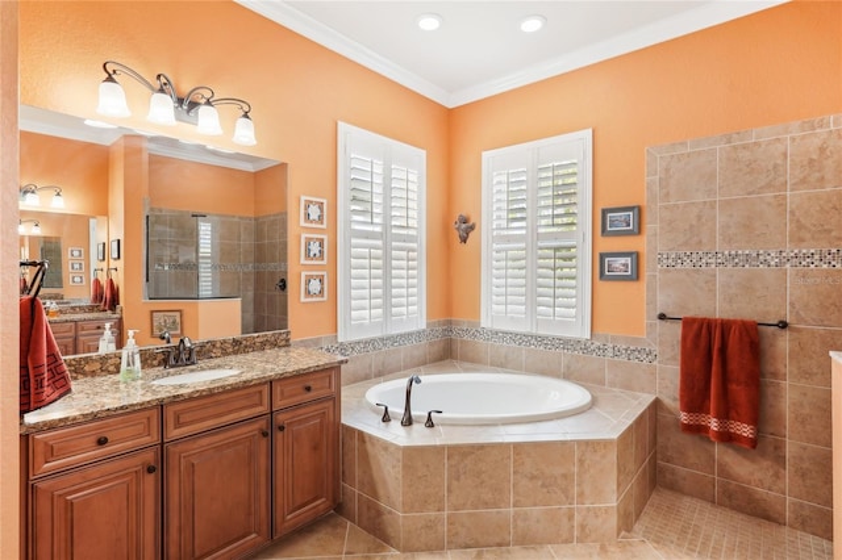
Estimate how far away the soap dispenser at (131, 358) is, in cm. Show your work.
Edge pixels: (130, 329), (130, 381)
True size ≈ 23.7 cm
Apparent size = 381 − 329 = 52 px
Focal length ≈ 440 px
Distance from the camera = focal length × true size ÷ apparent size = 440 × 23.7 ÷ 52 = 200.5 cm
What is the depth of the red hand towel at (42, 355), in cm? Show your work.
Edge pixels: (29, 295), (28, 413)
True size ≈ 39.3 cm
Apparent size = √((29 − 28)² + (413 − 295)²) = 118 px
Distance from the camera = focal length × true size ÷ apparent size = 440 × 39.3 ÷ 118 = 146.5 cm
